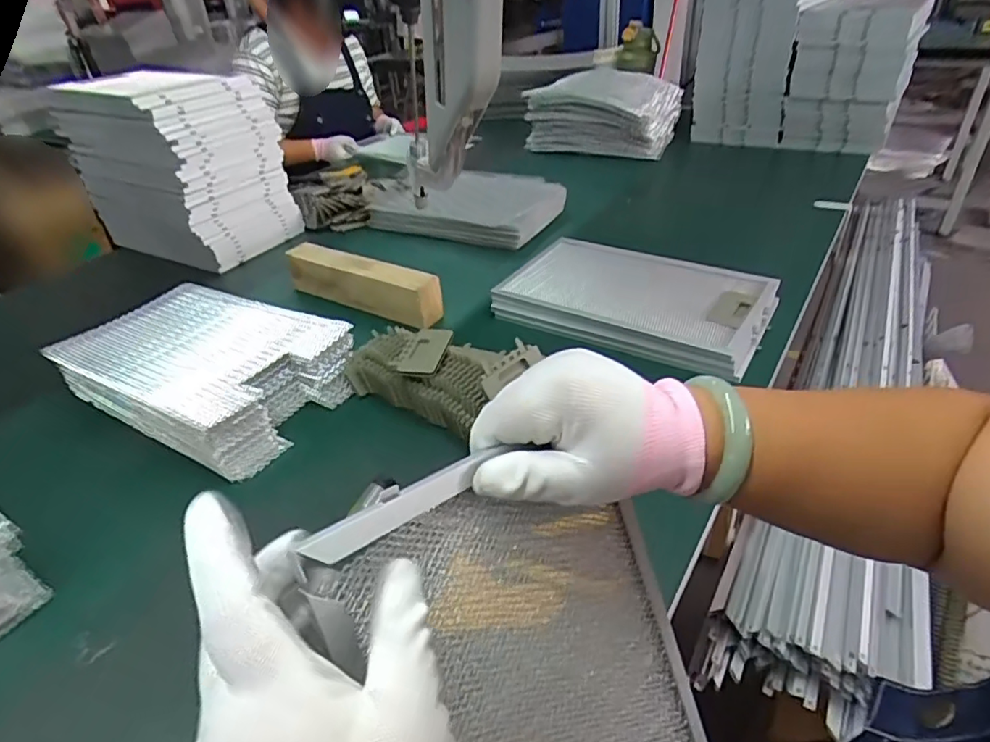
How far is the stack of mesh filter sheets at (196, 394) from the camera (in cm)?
71.2
